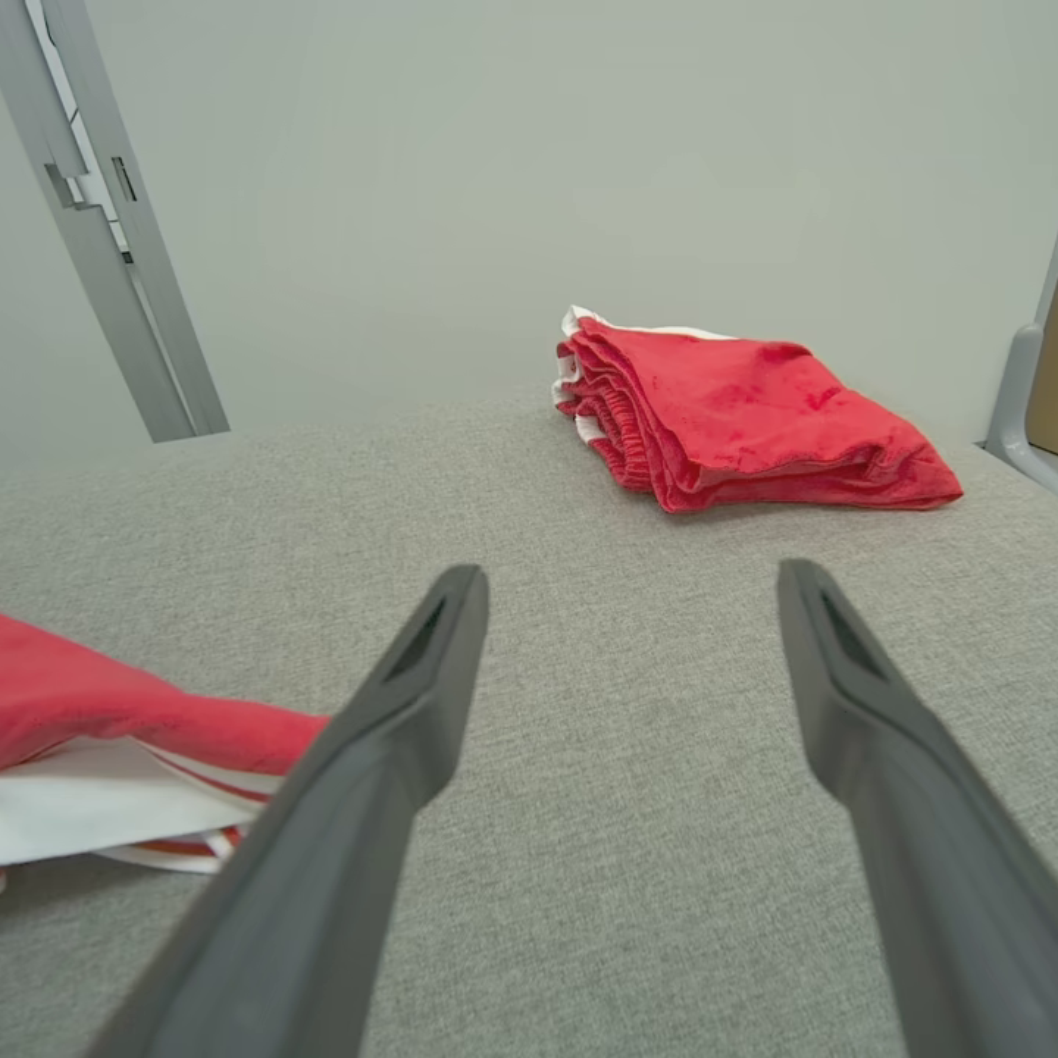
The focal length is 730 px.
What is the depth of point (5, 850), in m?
0.178
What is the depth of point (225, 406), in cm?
71.9
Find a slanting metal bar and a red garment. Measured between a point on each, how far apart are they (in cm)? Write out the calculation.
Slanting metal bar: at (72, 41), depth ~ 54.4 cm
Red garment: at (719, 420), depth ~ 33.2 cm
Gap in the image plane ~ 57.0 cm
Depth gap = 54.4 - 33.2 = 21.2 cm
Total distance = sqrt(gap in the image plane**2 + depth gap**2) = sqrt(57.0**2 + 21.2**2) = 60.8 cm
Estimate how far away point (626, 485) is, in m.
0.340
